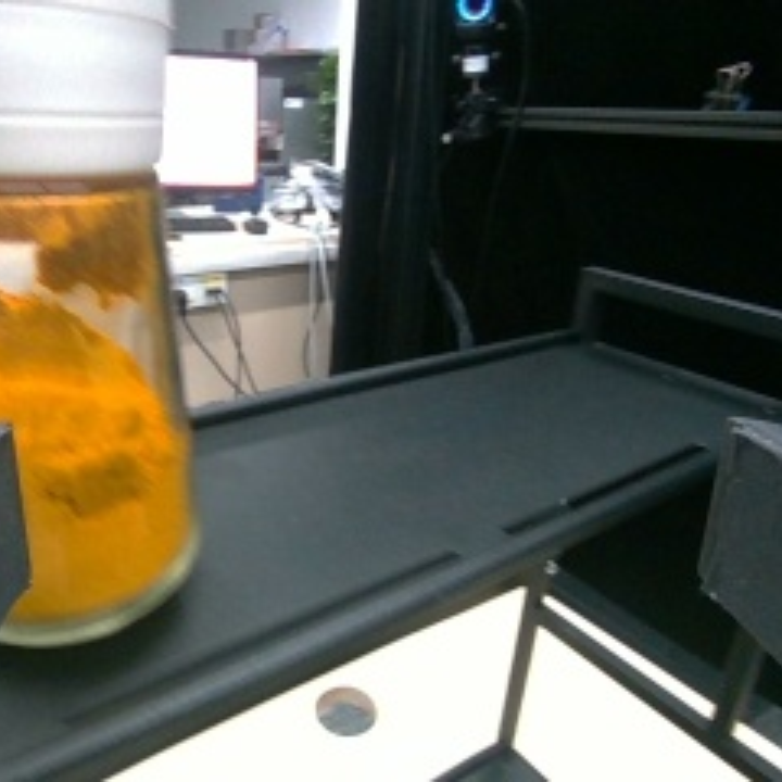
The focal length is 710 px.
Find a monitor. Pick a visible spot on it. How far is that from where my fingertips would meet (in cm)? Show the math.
Where the fingertips would meet: pixel (366, 438), depth ≈ 11.4 cm
Monitor: pixel (206, 167), depth ≈ 192.2 cm
Ahead = object depth - fingertip depth = 192.2 - 11.4 = 180.8 cm
Right of the fingertips ≈ -28.0 cm
Down from the fingertips ≈ -61.6 cm
Total distance = √(ahead² + right² + down²) = √(180.8² + (-28.0)² + (-61.6)²) = 193.0 cm
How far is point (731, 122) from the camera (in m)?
1.020
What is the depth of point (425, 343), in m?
1.657
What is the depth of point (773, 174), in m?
1.007
